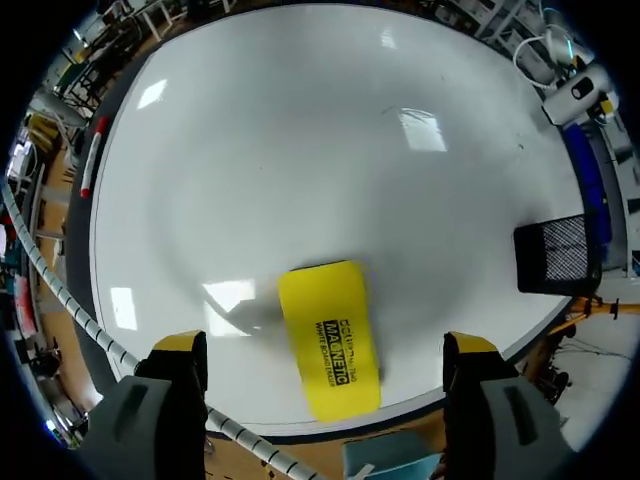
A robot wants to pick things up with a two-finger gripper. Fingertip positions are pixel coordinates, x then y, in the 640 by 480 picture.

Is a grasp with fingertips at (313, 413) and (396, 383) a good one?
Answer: No

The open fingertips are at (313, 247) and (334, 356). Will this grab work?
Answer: No

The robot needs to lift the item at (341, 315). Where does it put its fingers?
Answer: [[281, 352], [382, 331]]

